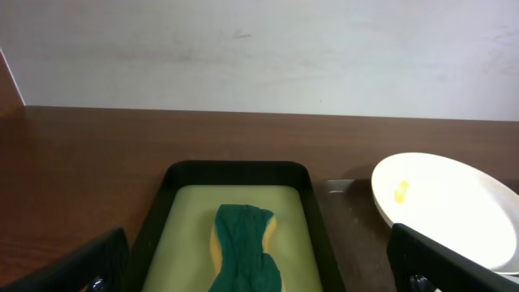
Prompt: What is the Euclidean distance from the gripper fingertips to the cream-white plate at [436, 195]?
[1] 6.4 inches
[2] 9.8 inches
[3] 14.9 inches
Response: 3

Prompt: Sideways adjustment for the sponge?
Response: left by 0.6 inches

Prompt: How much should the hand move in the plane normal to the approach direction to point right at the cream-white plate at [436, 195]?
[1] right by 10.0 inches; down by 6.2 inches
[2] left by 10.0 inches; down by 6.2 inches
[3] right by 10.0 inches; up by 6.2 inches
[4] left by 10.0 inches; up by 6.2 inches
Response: 1

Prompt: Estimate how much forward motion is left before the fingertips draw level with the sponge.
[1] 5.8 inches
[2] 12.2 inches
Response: 1

